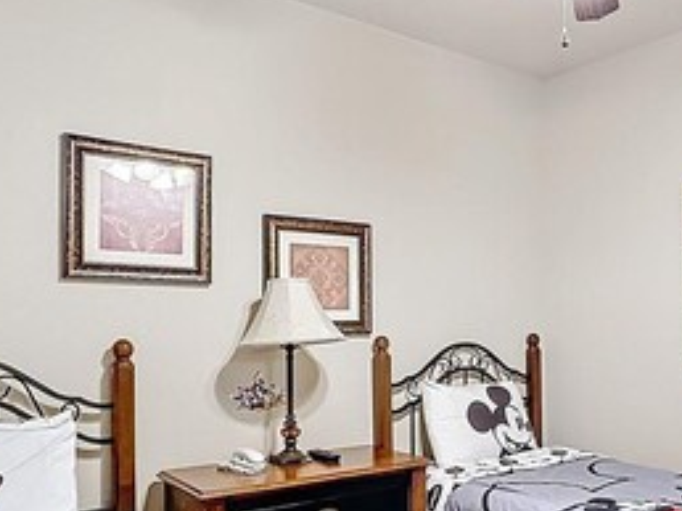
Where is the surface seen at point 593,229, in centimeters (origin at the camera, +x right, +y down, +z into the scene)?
(137, -14, 379)

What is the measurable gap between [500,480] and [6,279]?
1.94 metres

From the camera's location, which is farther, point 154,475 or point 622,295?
point 622,295

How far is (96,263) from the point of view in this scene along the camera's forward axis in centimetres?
294

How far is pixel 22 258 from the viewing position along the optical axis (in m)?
2.84

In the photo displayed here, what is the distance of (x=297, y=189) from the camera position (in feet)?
11.1

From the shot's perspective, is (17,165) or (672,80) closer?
(17,165)

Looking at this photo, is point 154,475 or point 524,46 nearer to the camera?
point 154,475

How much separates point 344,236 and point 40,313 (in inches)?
49.1

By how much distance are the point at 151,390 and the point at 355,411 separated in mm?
908

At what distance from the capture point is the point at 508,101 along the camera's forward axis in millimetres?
4070

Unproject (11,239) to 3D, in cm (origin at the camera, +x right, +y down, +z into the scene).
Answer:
(-106, -3, 283)

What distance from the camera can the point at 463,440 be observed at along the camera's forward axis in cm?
333

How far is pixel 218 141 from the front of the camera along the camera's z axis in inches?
127

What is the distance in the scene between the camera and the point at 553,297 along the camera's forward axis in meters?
4.00

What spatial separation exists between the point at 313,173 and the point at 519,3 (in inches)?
46.5

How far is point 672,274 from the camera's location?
3340 mm

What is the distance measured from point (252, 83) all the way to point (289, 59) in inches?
8.5

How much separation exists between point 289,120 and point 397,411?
1422 millimetres

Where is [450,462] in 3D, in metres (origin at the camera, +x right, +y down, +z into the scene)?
(0.51, 0.94, 3.26)

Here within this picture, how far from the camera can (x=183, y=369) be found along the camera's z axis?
3083 mm
